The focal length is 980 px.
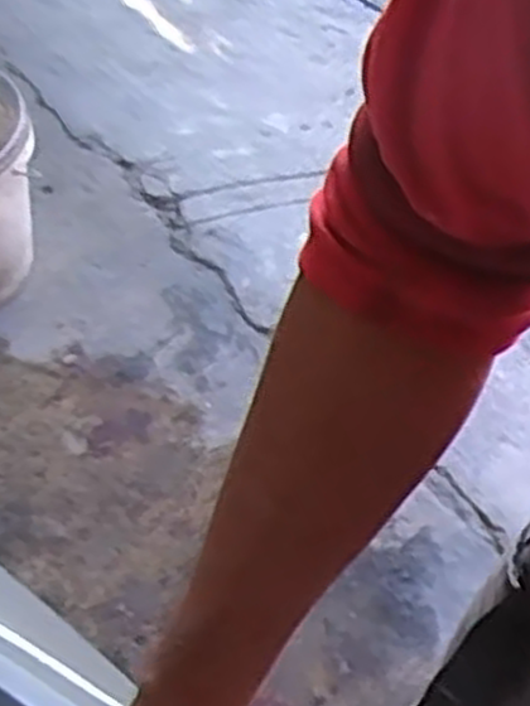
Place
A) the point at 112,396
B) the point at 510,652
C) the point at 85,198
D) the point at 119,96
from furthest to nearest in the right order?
the point at 119,96, the point at 85,198, the point at 112,396, the point at 510,652

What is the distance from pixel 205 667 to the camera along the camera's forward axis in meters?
0.401

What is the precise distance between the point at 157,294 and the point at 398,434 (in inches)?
48.63

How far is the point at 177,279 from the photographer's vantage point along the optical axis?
1.621 m

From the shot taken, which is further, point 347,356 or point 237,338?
point 237,338

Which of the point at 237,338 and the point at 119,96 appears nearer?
the point at 237,338

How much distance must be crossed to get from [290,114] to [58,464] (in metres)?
1.039

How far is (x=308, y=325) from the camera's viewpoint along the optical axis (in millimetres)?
377

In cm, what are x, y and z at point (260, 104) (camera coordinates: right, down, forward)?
(-1.0, -53.0, 208.7)

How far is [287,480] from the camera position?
392 mm

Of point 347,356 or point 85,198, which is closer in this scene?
point 347,356

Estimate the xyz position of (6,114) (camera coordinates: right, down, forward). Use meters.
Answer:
(-0.396, -0.368, 1.477)

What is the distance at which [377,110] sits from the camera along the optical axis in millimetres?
340

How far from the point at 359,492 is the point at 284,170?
1601 millimetres

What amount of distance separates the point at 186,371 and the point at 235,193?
1.386ft

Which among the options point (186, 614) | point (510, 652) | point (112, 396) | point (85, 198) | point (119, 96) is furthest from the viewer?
point (119, 96)

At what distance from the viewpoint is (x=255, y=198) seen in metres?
1.841

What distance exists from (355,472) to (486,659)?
22.6 centimetres

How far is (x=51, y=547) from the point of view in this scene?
1.341 m

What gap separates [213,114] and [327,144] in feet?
0.965

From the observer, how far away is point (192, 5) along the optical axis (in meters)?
2.223

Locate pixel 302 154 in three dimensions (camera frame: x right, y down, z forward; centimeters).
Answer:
(7.6, -41.2, 204.1)

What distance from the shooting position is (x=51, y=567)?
1.330 meters
